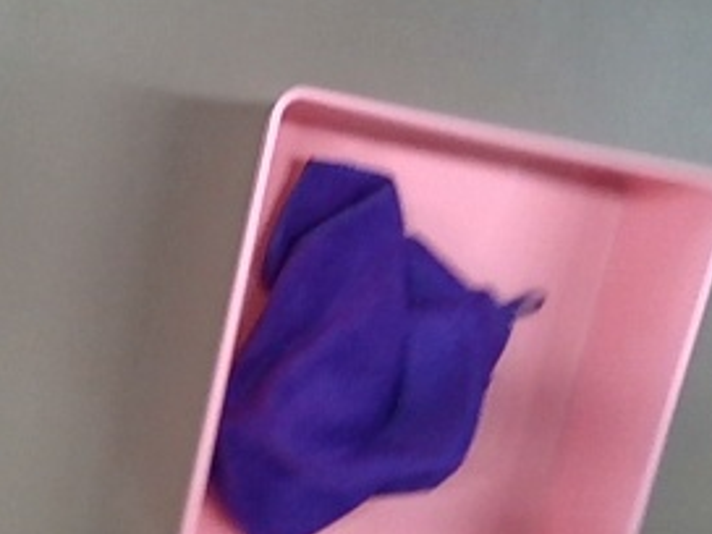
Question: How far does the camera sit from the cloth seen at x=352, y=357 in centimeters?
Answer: approx. 59.0 cm

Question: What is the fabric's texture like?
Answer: Soft, with folds and creases

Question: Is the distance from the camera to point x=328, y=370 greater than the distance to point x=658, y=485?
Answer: no

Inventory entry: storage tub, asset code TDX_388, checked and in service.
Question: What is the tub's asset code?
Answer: The tub's asset code is TDX_388.

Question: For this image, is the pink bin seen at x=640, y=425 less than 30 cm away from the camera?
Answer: no

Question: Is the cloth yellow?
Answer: No, the cloth is purple-blue.

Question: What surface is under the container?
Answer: The container is on a plain grey surface.

